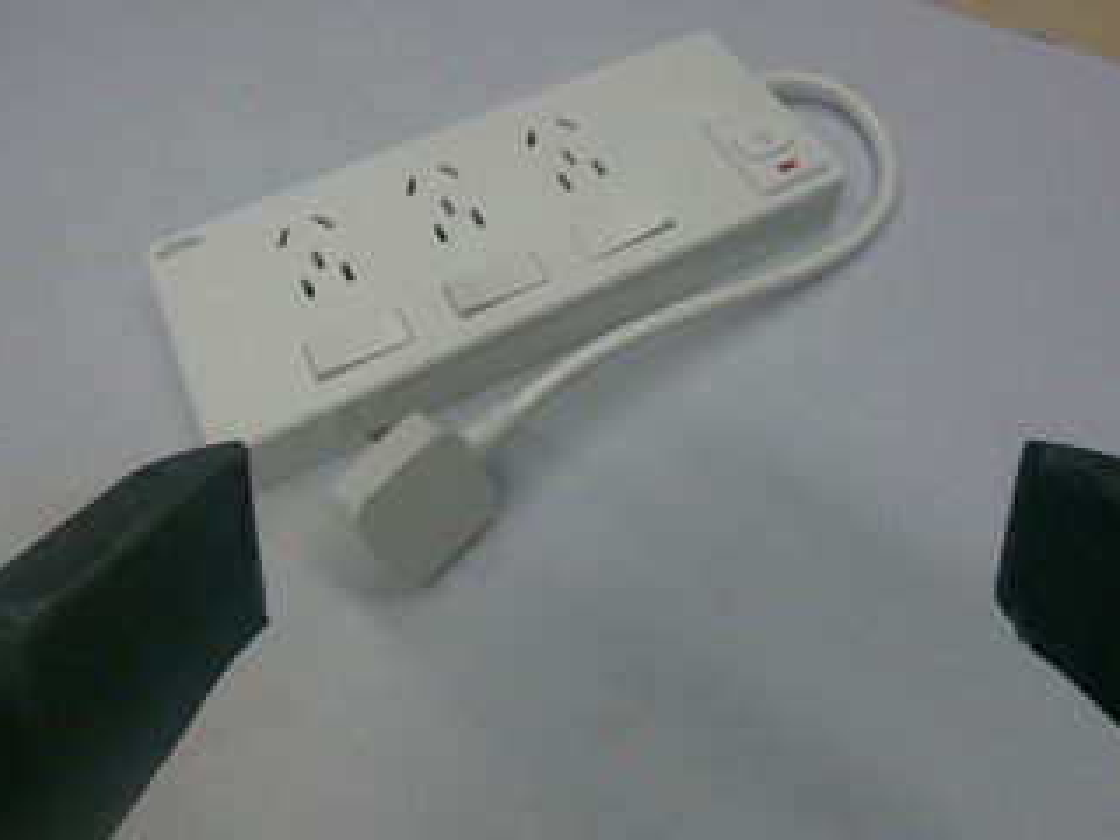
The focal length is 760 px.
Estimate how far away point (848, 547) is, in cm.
21.0
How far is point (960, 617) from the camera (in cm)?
20.0
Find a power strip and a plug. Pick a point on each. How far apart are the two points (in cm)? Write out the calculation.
Power strip: at (400, 281), depth ≈ 23.1 cm
Plug: at (414, 495), depth ≈ 19.3 cm
Difference in the image plane ≈ 6.2 cm
Depth difference = 23.1 − 19.3 = 3.8 cm
Straight-line distance = √(difference in the image plane² + depth difference²) = √(6.2² + 3.8²) = 7.3 cm
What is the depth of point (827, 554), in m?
0.21
